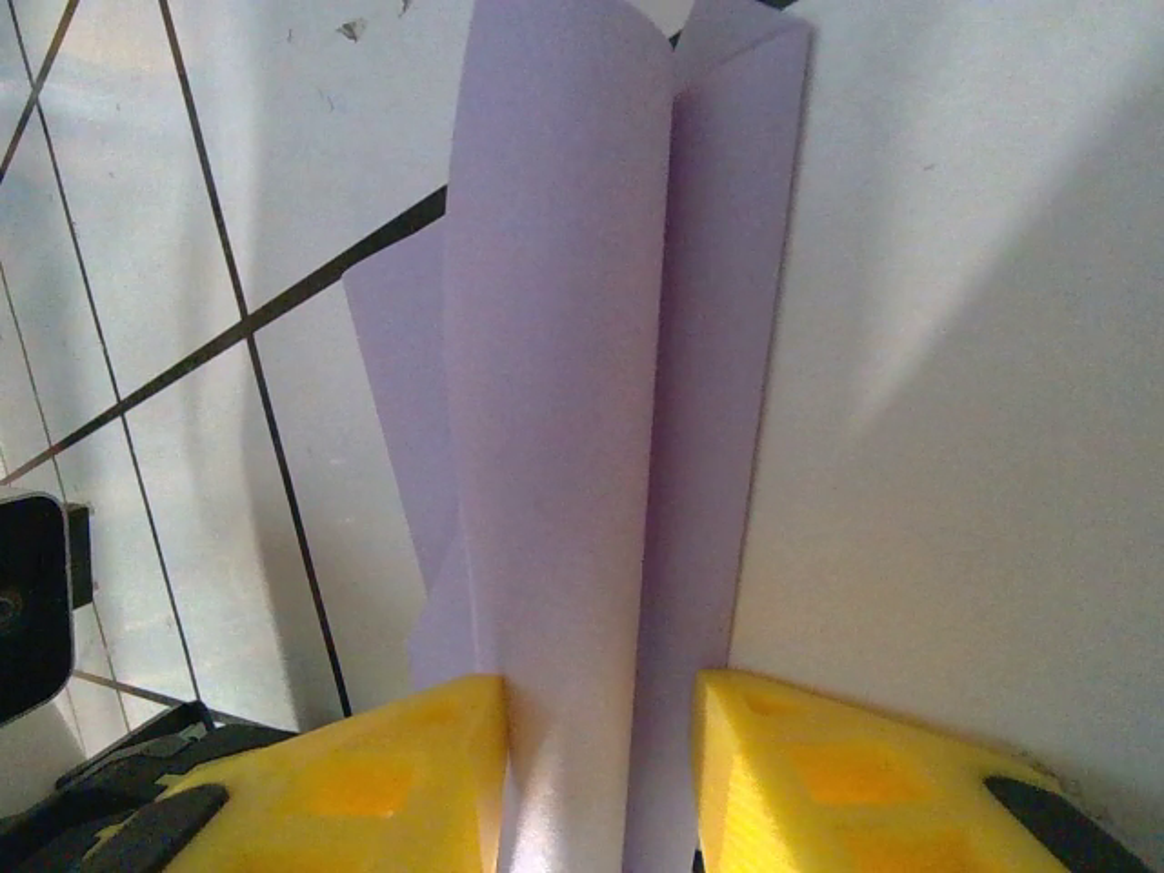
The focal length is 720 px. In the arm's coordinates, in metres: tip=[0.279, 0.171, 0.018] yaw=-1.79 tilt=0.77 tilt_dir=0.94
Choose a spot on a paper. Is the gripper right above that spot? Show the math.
Paper: pixel (511, 322)
Going straight down, the gripper lands at: (597, 709)
Gap right in the image: about -0.002 m
Gap up in the image: about 0.050 m
Image right, in the arm's axes = (cos(yaw), sin(yaw)) = (cos(-1.79), sin(-1.79)) = (-0.217, -0.976)
Image up, in the arm's axes = (-sin(yaw), cos(yaw)) = (0.976, -0.217)
Move = gap right * image right + gap up * image up = -0.002 * (-0.217, -0.976) + 0.050 * (0.976, -0.217) = (0.049, -0.009) m
Target = tip + move = (0.279, 0.171) + (0.049, -0.009) = (0.328, 0.162) m
Length of the move = sqrt(0.049^2 + (-0.009)^2) = 0.050 m
Lined up (within 0.02 m)? 0.050 >= 0.02, so no
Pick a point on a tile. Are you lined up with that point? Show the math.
Tile: pixel (111, 99)
Going straight down, the gripper lands at: (597, 709)
Gap right in the image: about -0.163 m
Gap up in the image: about 0.108 m
Image right, in the arm's axes = (cos(yaw), sin(yaw)) = (cos(-1.79), sin(-1.79)) = (-0.217, -0.976)
Image up, in the arm's axes = (-sin(yaw), cos(yaw)) = (0.976, -0.217)
Move = gap right * image right + gap up * image up = -0.163 * (-0.217, -0.976) + 0.108 * (0.976, -0.217) = (0.141, 0.136) m
Target = tip + move = (0.279, 0.171) + (0.141, 0.136) = (0.420, 0.307) m
Length of the move = sqrt(0.141^2 + 0.136^2) = 0.196 m
Lined up (within 0.02 m)? 0.196 >= 0.02, so no
